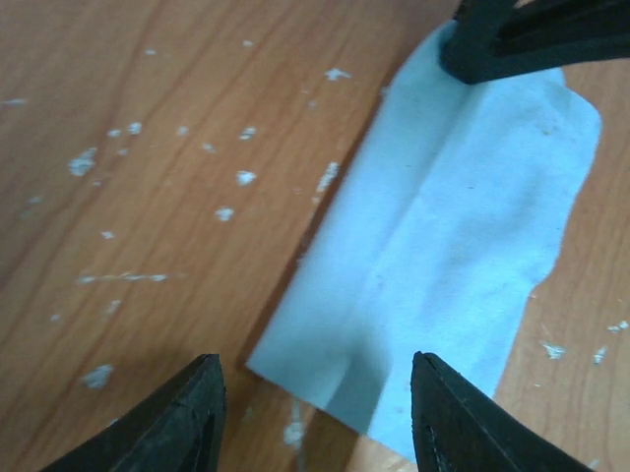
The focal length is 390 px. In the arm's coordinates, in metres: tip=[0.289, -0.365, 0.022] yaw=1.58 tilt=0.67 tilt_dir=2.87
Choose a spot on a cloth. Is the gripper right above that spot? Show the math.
Cloth: pixel (438, 236)
Where the gripper would land: (308, 372)
Gap right in the image ≈ 0.040 m
Gap up in the image ≈ 0.040 m
Image right, in the arm's axes = (cos(yaw), sin(yaw)) = (cos(1.58), sin(1.58)) = (-0.009, 1.000)
Image up, in the arm's axes = (-sin(yaw), cos(yaw)) = (-1.000, -0.009)
Move = gap right × image right + gap up × image up = 0.040 × (-0.009, 1.000) + 0.040 × (-1.000, -0.009) = (-0.040, 0.040) m
New position = tip + move = (0.289, -0.365) + (-0.040, 0.040) = (0.249, -0.325) m
Length of the move = √((-0.040)² + 0.040²) = 0.057 m
Lined up (within 0.02 m)? 0.057 ≥ 0.02, so no
